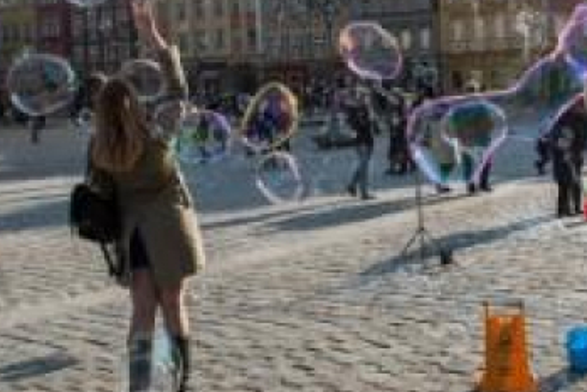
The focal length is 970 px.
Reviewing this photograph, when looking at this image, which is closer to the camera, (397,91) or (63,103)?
(63,103)

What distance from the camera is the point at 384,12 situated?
6439 centimetres

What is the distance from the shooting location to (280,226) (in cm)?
1237

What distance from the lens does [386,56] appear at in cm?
1182

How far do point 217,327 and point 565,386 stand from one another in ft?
9.33

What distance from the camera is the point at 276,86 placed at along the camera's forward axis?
494 inches

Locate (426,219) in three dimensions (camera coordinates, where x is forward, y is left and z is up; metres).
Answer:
(12.20, -1.69, -0.30)

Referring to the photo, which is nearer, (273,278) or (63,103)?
(273,278)

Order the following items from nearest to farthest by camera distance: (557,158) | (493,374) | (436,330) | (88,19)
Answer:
(493,374) → (436,330) → (557,158) → (88,19)

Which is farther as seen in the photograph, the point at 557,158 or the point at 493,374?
the point at 557,158

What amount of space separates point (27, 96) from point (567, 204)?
7298mm

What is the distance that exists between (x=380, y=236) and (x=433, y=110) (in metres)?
1.61

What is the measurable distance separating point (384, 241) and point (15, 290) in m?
3.85

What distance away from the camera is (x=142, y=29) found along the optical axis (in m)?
5.01

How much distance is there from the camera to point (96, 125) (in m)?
4.82

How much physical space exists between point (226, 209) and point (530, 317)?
790cm

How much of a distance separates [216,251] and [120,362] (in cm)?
432

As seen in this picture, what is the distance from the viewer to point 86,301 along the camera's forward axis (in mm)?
8430

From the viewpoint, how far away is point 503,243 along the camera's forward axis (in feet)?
33.3

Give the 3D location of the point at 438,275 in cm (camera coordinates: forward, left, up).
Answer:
(860, -130, -71)

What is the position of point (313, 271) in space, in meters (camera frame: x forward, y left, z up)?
(9.17, -0.20, -0.71)

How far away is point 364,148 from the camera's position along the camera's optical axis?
14902 millimetres

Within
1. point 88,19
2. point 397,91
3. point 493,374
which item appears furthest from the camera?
point 88,19
